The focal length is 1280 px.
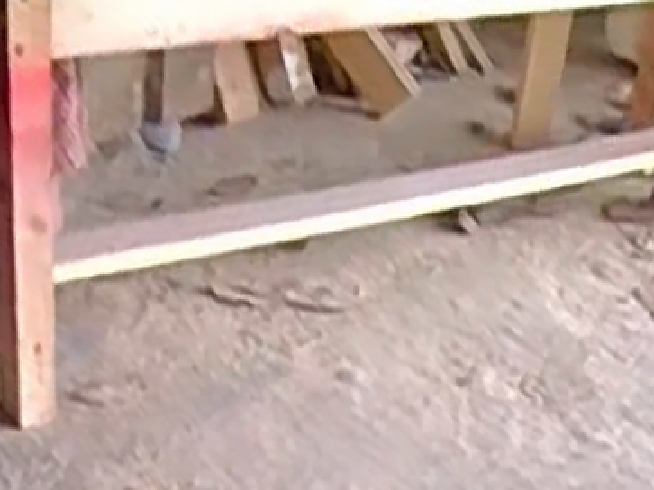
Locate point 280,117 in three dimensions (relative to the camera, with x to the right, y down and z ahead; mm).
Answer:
(-76, -205, 2092)

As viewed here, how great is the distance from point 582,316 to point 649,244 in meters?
0.305

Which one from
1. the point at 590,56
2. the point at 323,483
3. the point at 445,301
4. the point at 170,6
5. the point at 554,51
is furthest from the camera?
the point at 590,56

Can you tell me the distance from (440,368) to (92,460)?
1.450 ft

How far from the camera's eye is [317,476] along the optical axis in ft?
4.137

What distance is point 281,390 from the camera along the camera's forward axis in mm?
1395

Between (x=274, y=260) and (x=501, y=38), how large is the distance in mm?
937

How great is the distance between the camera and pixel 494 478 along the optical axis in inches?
50.50

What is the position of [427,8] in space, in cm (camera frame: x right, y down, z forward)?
(11.0, -25.7, 141.5)

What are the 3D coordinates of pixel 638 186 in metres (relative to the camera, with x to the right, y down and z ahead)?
(0.481, -0.090, 1.991)

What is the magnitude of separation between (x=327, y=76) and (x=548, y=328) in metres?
0.725

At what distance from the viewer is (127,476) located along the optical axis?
121.2 centimetres

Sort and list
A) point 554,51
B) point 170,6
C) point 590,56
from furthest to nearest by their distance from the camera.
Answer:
point 590,56 > point 554,51 > point 170,6

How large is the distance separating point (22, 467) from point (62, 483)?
0.144 feet

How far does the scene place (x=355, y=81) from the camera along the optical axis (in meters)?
2.195

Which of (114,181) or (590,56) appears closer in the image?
(114,181)

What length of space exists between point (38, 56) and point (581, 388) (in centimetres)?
72.8

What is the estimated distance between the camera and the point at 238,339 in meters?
1.505

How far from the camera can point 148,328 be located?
4.948 ft

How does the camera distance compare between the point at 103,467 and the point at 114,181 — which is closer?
the point at 103,467

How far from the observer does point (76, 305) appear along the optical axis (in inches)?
58.96

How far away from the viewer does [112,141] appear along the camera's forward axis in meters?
1.799

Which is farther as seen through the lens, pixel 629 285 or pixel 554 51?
pixel 554 51
